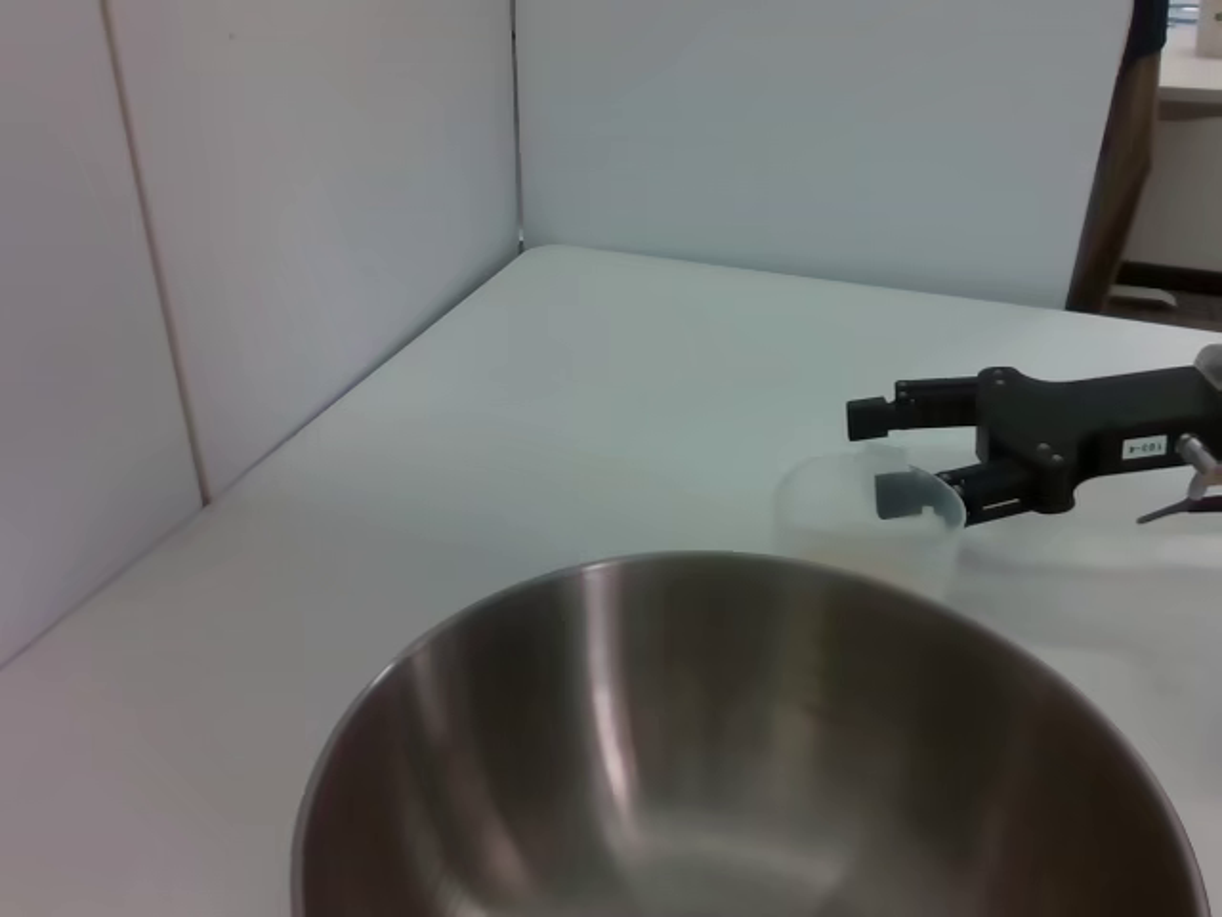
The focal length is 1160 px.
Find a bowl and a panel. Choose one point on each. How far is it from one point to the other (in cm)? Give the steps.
Bowl: pixel (764, 767), depth ≈ 39.6 cm
Panel: pixel (289, 251), depth ≈ 59.8 cm
Offset in the image plane ≈ 30.1 cm
Depth offset = 59.8 - 39.6 = 20.2 cm
Distance = √(offset in the image plane² + depth offset²) = √(30.1² + 20.2²) = 36.2 cm
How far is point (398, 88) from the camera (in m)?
0.67
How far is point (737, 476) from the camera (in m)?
0.60
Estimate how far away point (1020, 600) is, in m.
0.51
